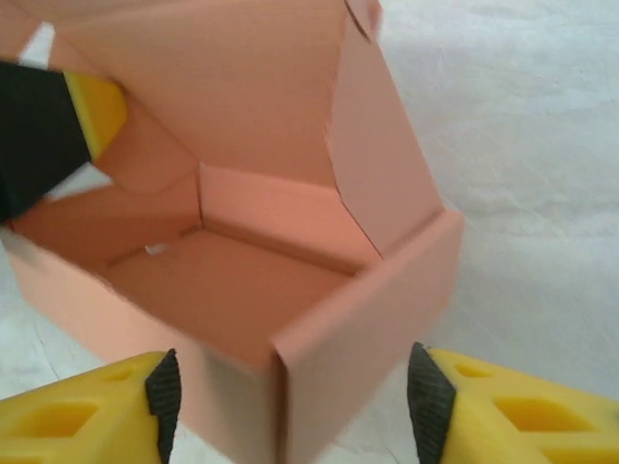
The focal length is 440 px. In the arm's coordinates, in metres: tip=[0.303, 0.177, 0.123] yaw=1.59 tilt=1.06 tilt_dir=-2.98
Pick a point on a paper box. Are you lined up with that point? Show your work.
Paper box: at (271, 237)
Where the gripper would land, going straight down: (294, 373)
Error right in the picture ≈ -0.034 m
Error up in the picture ≈ 0.089 m
Picture right, in the arm's axes = (cos(yaw), sin(yaw)) = (cos(1.59), sin(1.59)) = (-0.019, 1.000)
Picture up, in the arm's axes = (-sin(yaw), cos(yaw)) = (-1.000, -0.019)
Move = error right × picture right + error up × picture up = -0.034 × (-0.019, 1.000) + 0.089 × (-1.000, -0.019) = (-0.088, -0.036) m
Goal = tip + move = (0.303, 0.177) + (-0.088, -0.036) = (0.215, 0.141) m
Distance to move = √((-0.088)² + (-0.036)²) = 0.095 m
Lined up (within 0.02 m)? 0.095 ≥ 0.02, so no
